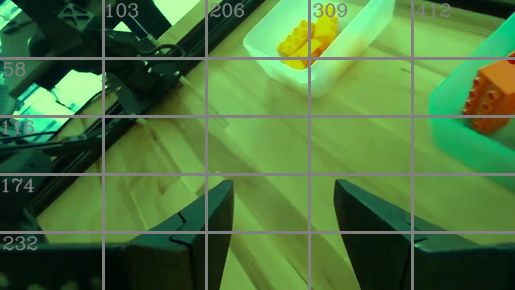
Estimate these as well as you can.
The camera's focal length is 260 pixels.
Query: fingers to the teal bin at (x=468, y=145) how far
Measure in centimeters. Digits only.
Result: 18.9
